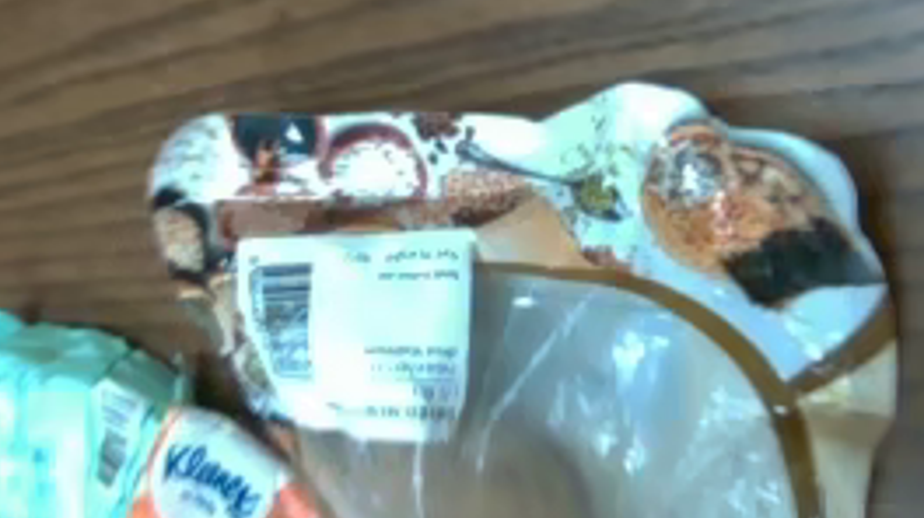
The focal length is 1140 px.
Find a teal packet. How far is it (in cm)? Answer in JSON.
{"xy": [61, 393], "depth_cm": 29.1}
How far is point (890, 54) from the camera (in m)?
0.199
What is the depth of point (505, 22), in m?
0.237
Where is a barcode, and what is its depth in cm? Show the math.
Position in the image: (278, 281)
Edges: (281, 264), (281, 376)
Size in the image = 376 - 264 = 112 px
Real size ≈ 2.2 cm
Distance from the camera = focal length * real size / size in the image = 1140 * 2.2 / 112 = 22.4 cm
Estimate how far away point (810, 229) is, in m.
0.204
